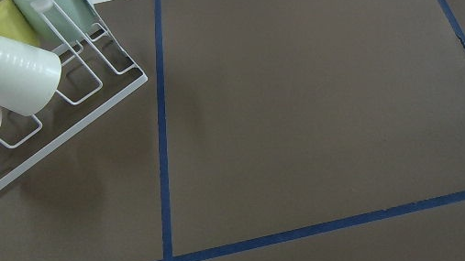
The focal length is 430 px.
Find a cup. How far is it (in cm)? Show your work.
Pixel: (29, 69)
Edge pixels: (30, 46), (30, 114)
Size in the image = 114 - 46 = 68 px
Physical size: about 7.3 cm
Depth = focal length * physical size / size in the image = 430 * 7.3 / 68 = 46.2 cm
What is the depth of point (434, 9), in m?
0.591
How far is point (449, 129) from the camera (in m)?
0.499
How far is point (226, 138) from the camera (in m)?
0.515
